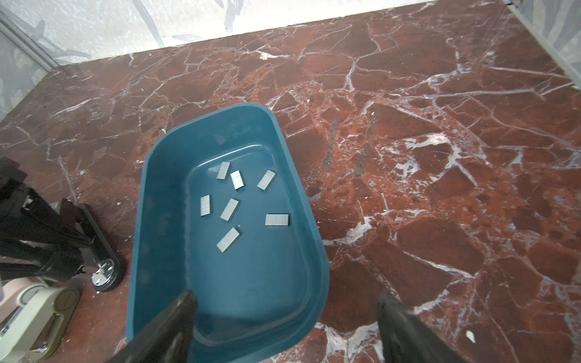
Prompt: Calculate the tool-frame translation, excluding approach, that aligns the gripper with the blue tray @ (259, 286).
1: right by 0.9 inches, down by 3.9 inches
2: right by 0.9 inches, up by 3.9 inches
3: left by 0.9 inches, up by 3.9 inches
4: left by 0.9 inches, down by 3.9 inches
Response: 4: left by 0.9 inches, down by 3.9 inches

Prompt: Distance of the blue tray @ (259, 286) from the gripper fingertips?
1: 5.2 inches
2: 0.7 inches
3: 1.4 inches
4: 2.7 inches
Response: 1: 5.2 inches

